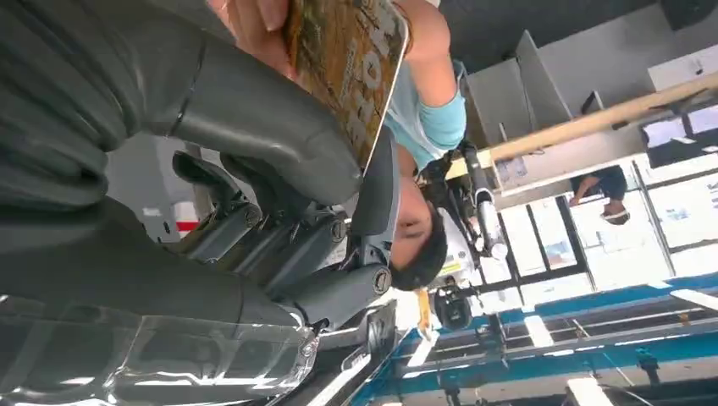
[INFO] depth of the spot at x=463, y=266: 1.93 metres
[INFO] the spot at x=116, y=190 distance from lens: 1.26 metres
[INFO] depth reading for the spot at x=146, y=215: 1.34 metres
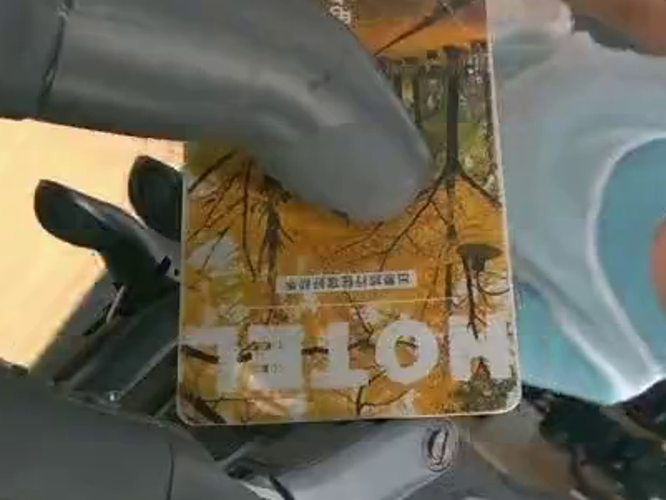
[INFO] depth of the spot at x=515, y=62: 0.82 metres
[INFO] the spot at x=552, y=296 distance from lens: 0.71 metres
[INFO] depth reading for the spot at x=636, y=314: 0.67 metres
